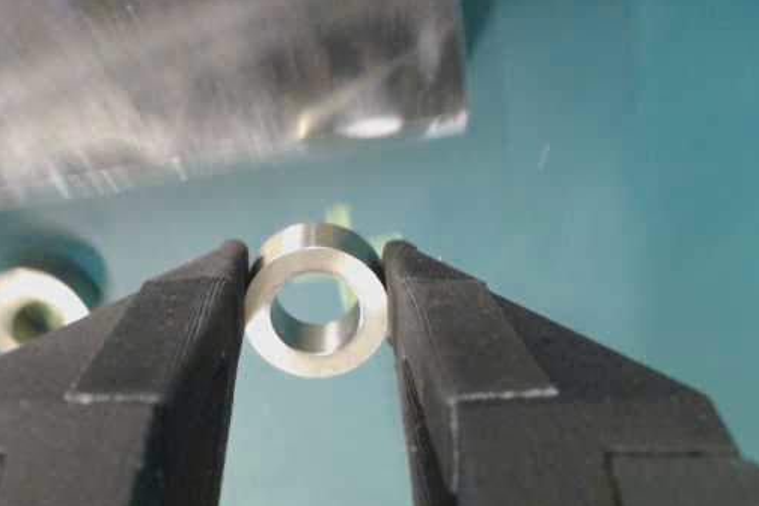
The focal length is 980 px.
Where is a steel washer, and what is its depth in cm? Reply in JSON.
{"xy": [320, 360], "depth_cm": 16.4}
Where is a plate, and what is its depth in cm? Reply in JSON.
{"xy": [152, 23], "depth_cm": 18.6}
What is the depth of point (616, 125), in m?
0.219
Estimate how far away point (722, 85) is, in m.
0.215
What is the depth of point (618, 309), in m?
0.239
